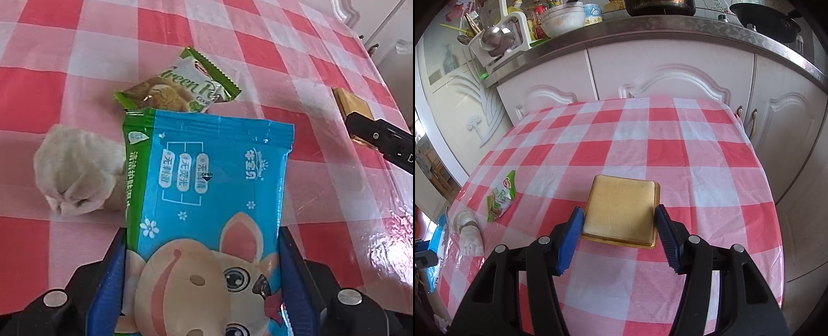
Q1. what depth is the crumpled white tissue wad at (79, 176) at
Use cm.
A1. 14.7 cm

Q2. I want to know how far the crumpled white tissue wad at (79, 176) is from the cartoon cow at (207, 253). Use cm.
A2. 7.6 cm

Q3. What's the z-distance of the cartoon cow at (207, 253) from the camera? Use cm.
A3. 11.0 cm

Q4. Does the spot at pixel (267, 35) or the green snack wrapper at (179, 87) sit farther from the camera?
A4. the spot at pixel (267, 35)

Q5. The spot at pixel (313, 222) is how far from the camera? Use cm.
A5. 23.7 cm

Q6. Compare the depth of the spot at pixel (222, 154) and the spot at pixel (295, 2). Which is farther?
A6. the spot at pixel (295, 2)

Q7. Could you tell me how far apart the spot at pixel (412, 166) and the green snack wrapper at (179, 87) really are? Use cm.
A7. 17.4 cm

